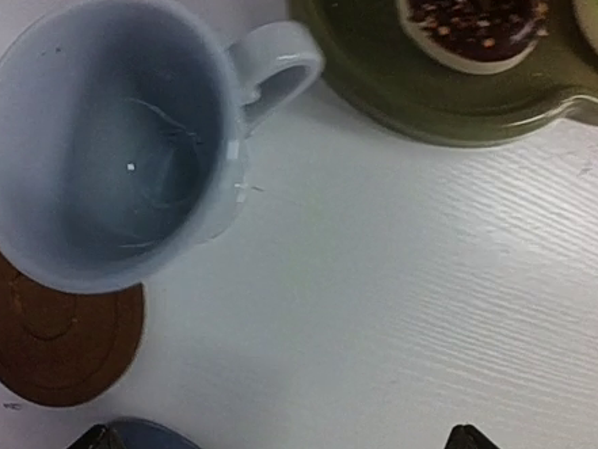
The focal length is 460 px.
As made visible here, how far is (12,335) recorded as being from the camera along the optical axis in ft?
0.67

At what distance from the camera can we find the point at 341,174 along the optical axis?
0.20 metres

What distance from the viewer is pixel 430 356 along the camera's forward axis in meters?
0.20

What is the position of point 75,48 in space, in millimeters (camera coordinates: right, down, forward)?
(-69, -55, 125)

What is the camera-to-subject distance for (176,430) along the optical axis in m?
0.20

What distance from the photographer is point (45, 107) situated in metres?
0.13

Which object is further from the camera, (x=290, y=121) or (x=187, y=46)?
(x=290, y=121)

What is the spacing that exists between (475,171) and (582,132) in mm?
64

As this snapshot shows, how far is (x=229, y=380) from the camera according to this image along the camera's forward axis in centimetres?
20.4

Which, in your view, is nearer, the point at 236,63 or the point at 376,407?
the point at 236,63

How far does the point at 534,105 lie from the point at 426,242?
3.21 inches

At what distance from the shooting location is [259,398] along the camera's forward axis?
0.665ft

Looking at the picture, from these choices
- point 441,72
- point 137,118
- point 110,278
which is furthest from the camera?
point 441,72

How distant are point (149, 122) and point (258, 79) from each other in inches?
2.78

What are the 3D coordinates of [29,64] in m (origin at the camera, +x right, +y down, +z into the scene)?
(-0.083, -0.049, 0.119)

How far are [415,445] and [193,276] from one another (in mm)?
132

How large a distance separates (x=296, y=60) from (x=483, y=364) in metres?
0.16

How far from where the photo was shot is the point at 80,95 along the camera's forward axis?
0.458 feet

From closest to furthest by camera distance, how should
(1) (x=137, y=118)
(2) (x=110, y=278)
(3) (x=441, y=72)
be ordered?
1. (2) (x=110, y=278)
2. (1) (x=137, y=118)
3. (3) (x=441, y=72)

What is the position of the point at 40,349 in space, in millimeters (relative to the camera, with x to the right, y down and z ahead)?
(-131, 64, 203)

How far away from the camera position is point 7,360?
7.96 inches

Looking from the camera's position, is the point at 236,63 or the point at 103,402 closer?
the point at 236,63

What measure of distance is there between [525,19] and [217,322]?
0.19 metres
